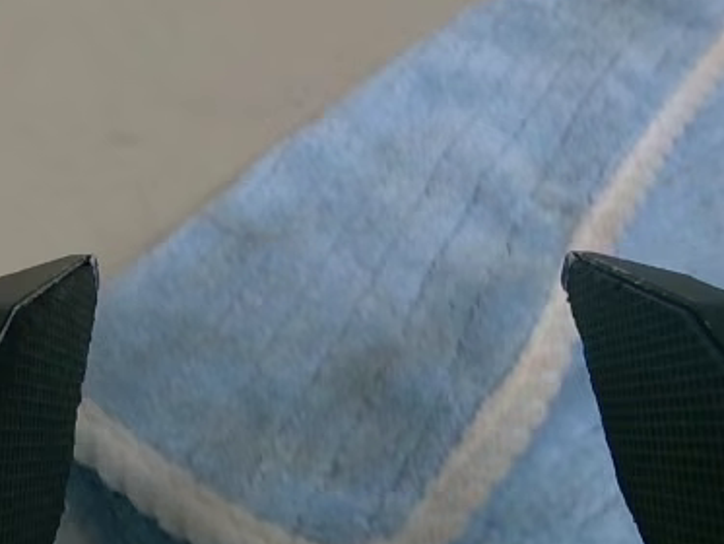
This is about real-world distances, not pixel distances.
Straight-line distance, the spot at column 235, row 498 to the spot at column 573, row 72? Around 5.8 in
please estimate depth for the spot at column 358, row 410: Around 5.7 in
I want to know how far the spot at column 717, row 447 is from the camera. Around 3.0 in
